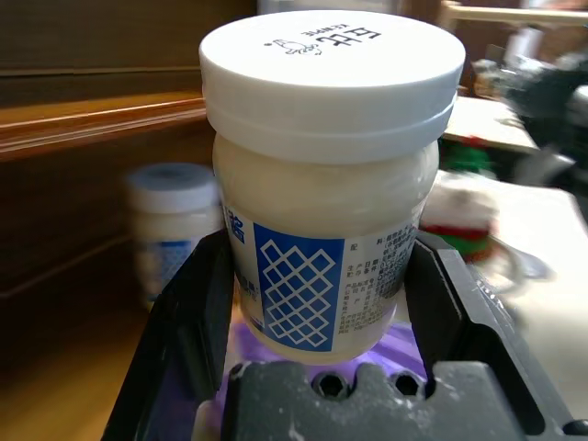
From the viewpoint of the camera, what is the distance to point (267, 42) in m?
0.074

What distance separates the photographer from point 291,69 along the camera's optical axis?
6.1 centimetres

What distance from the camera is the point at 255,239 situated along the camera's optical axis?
3.25 inches

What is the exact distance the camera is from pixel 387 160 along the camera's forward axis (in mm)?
68

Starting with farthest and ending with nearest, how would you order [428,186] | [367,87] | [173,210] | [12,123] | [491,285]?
[491,285] > [173,210] > [12,123] > [428,186] > [367,87]

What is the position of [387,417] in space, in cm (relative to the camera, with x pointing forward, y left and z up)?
(5.5, -1.4, -3.0)

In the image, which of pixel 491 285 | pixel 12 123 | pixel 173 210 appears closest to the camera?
pixel 12 123

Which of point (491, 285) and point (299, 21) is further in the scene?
point (491, 285)

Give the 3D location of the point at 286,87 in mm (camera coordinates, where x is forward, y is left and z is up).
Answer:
(58, 1, 21)

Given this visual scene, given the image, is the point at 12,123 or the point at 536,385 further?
the point at 12,123

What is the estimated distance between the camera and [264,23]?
0.284 feet

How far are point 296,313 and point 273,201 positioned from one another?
1.35 inches

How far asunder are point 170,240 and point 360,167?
18.8 cm

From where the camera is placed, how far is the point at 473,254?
0.324 metres

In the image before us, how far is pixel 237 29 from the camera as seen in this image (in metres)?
0.082

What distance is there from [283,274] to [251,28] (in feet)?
0.190

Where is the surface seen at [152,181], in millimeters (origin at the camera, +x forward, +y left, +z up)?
(229, 91, 25)

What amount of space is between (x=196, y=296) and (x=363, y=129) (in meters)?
0.049

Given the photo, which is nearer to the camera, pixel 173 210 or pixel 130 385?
pixel 130 385

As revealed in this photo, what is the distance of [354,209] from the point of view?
0.071 metres

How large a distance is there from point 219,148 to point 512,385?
73mm

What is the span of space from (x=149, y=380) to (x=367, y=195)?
0.052 meters

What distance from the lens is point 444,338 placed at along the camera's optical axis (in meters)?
0.078
